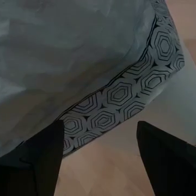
To aim the arm at the hem near (124, 103), jog it 15 mm to the right and 16 mm up.
